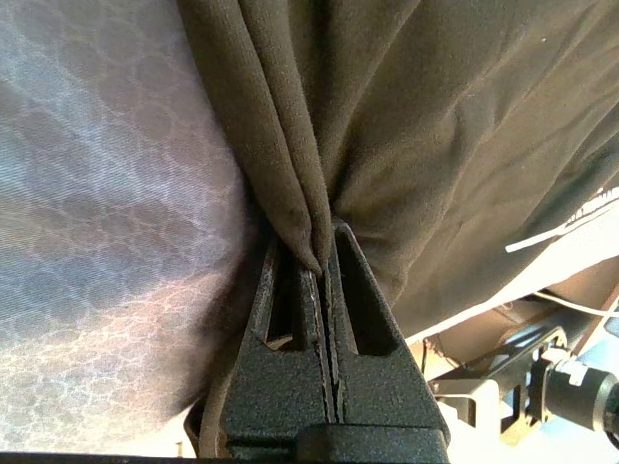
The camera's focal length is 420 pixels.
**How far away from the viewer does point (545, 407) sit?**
57.0 centimetres

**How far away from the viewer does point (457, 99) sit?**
13.7 centimetres

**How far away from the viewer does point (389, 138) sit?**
13.0 centimetres

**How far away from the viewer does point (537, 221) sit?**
23.5 centimetres

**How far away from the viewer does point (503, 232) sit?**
22.1 centimetres

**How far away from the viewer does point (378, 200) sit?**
14.4 centimetres

